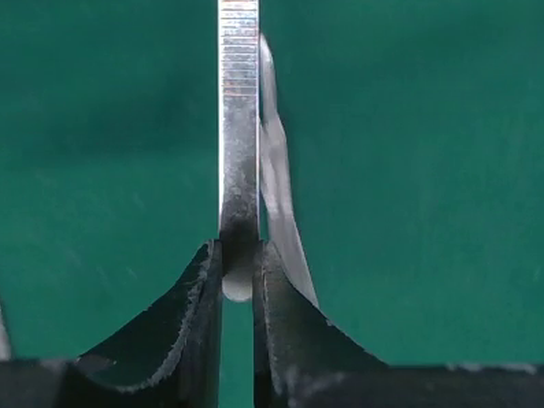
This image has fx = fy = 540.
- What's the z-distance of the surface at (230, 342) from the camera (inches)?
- about 4 inches
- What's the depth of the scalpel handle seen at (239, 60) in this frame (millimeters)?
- about 128 millimeters
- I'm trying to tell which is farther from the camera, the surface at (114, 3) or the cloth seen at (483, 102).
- the cloth seen at (483, 102)
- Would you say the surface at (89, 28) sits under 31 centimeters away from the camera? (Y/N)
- Y
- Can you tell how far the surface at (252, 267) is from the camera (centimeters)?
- about 12 centimeters
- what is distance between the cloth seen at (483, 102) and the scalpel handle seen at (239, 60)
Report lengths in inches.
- about 4 inches
